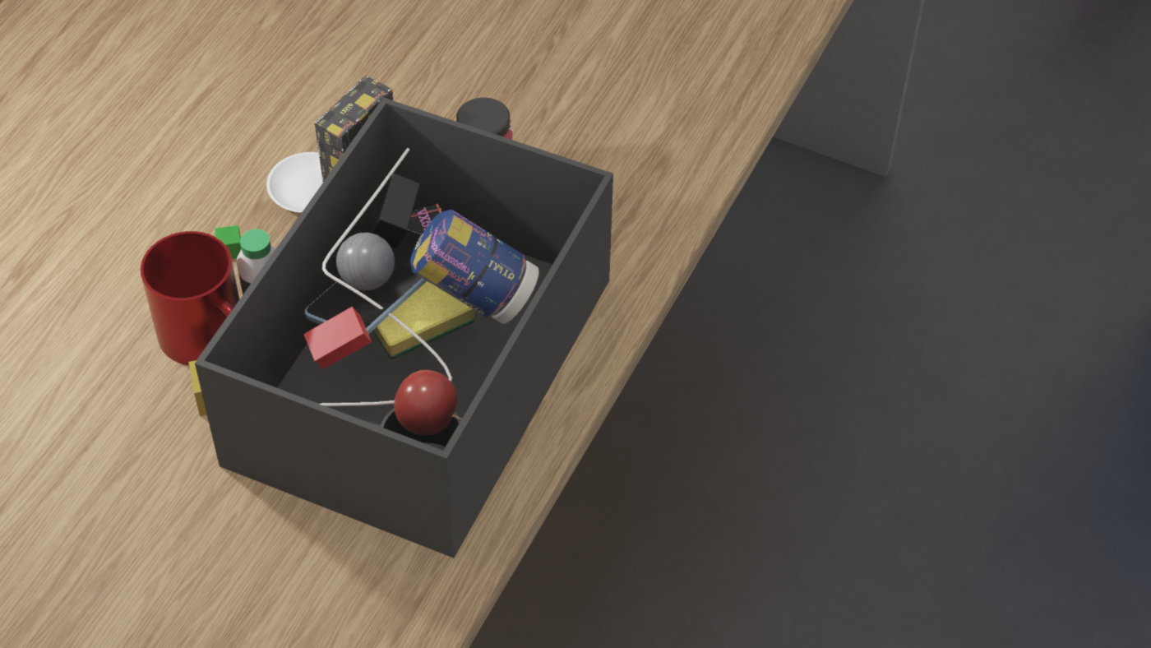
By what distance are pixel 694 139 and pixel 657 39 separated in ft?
0.556

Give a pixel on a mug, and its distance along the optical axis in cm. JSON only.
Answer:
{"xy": [188, 276], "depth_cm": 202.0}

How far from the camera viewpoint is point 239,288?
81.25 inches

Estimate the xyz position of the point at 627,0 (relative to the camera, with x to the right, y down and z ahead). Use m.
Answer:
(0.064, -0.394, 2.350)

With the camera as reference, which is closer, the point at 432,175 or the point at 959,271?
the point at 432,175

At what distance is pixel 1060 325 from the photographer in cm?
290.3

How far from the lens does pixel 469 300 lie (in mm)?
1886

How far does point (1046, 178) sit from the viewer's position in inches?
121.59

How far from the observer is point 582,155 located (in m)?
2.190

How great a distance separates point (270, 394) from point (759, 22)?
2.831ft

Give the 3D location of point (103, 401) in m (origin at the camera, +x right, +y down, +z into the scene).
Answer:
(-0.482, 0.079, 1.969)

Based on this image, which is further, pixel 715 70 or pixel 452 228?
pixel 715 70

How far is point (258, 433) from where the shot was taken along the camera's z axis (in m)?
1.837

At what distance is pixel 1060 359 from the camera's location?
2863mm

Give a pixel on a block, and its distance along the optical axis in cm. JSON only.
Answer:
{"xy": [337, 338], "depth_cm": 185.2}

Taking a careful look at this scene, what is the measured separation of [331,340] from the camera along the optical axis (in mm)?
1853

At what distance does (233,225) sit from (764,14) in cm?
70.3

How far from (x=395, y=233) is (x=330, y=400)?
18.3cm
